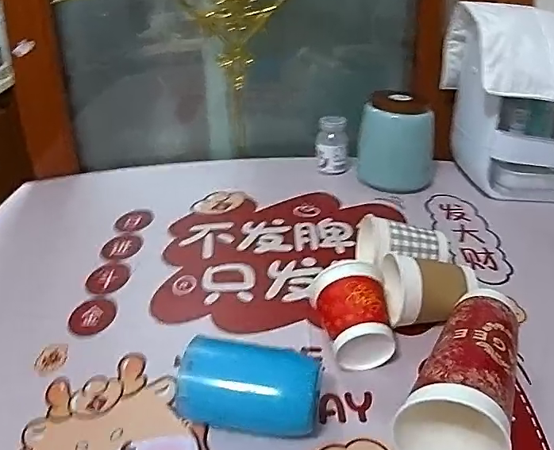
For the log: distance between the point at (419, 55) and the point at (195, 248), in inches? About 20.0 in.
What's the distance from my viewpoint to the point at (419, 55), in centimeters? Somewhere near 79.4 cm.
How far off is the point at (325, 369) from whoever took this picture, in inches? It's roughly 16.6 in from the lens.
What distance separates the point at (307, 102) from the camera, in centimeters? That's 87.1 cm.
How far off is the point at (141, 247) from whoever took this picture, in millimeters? 621 mm.
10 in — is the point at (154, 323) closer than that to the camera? No
